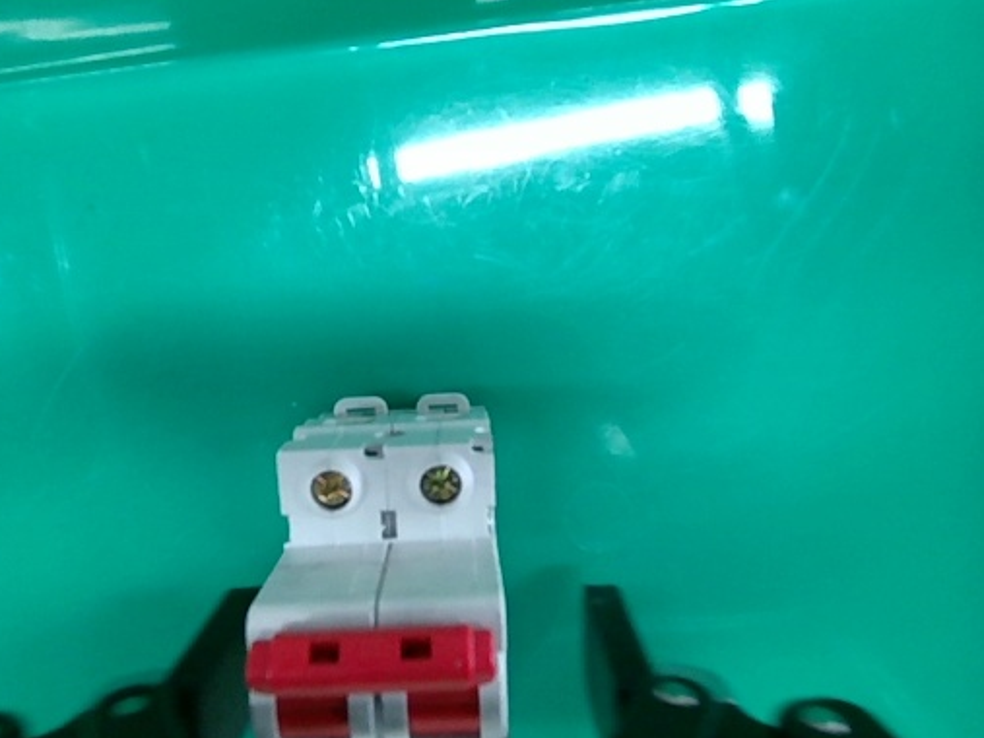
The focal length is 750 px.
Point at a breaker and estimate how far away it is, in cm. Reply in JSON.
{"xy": [379, 610], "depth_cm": 11.0}
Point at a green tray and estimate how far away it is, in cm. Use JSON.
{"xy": [686, 169], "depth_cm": 15.7}
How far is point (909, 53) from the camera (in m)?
0.155
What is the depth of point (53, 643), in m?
0.167
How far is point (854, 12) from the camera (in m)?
0.154
